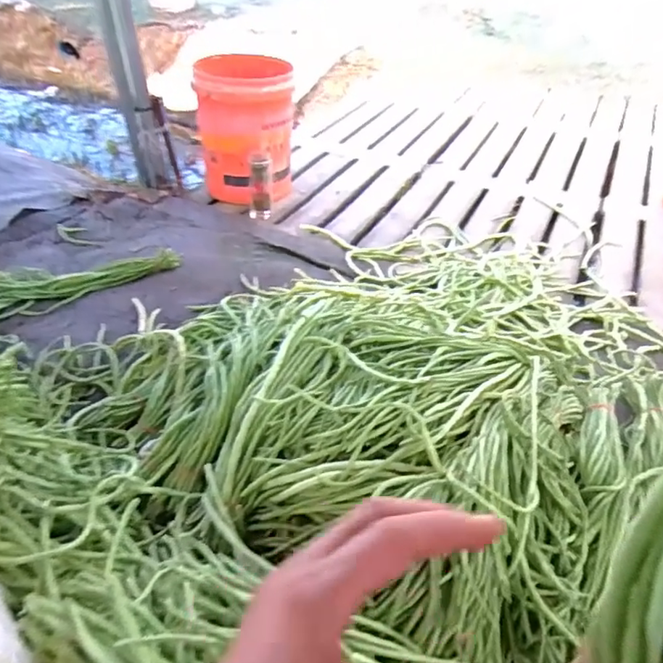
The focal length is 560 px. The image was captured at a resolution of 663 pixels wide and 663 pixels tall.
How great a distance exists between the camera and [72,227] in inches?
62.76

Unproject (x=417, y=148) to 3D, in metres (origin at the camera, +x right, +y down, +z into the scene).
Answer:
(0.323, -0.688, 2.116)

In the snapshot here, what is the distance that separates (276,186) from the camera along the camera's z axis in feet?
5.460

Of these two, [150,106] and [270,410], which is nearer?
[270,410]

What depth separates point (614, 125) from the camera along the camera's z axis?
233.2cm

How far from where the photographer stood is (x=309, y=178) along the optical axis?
1883mm

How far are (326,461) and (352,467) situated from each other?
0.042 meters

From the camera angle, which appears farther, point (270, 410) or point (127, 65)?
point (127, 65)

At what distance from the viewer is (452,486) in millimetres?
715

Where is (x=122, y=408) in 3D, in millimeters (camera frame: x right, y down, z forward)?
(-372, 136, 1000)

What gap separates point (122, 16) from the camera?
1532 mm

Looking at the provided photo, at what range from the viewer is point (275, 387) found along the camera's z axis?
0.880 m

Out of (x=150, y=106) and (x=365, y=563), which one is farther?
(x=150, y=106)

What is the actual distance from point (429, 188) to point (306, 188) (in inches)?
16.03

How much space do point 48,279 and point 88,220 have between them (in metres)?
0.327

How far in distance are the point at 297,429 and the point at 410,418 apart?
6.51 inches

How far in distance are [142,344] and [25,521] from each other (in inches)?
16.01

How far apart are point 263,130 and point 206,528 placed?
114.6 centimetres

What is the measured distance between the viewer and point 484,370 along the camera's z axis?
2.940 ft

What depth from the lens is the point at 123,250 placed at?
155.5 centimetres

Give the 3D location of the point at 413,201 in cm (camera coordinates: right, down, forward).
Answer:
(26.0, -41.4, 179.1)

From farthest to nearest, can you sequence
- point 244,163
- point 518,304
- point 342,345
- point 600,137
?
1. point 600,137
2. point 244,163
3. point 518,304
4. point 342,345

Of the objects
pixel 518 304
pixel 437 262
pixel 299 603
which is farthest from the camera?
pixel 437 262
